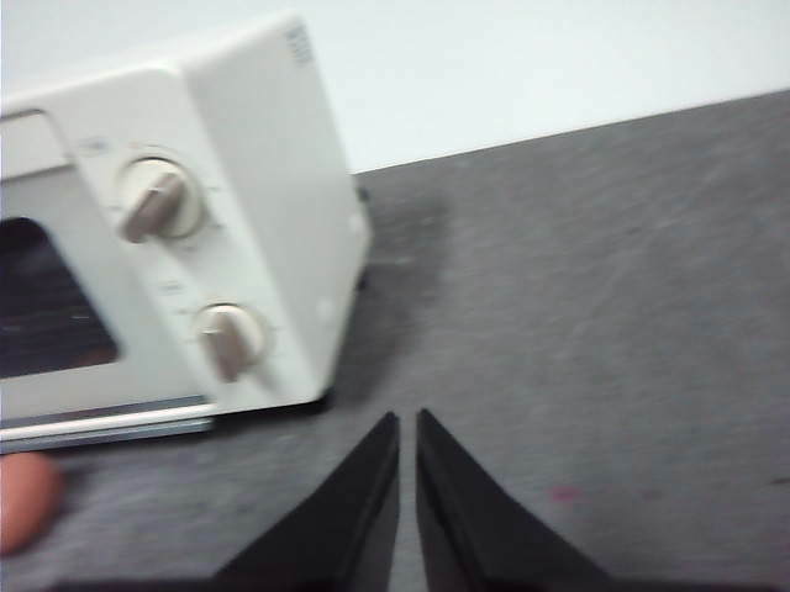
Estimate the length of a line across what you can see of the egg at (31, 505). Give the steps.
Real span: about 4.6 cm
Edges: (31, 453), (31, 539)
Apparent span = 539 - 453 = 86 px
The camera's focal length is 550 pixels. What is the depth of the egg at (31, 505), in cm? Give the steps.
Depth = focal length * real span / apparent span = 550 * 4.6 / 86 = 29.4 cm
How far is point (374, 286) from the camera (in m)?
0.443
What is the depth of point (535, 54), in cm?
61.8
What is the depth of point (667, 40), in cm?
59.3
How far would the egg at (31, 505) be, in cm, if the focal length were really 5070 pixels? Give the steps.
Depth = focal length * real span / apparent span = 5070 * 4.6 / 86 = 271.2 cm
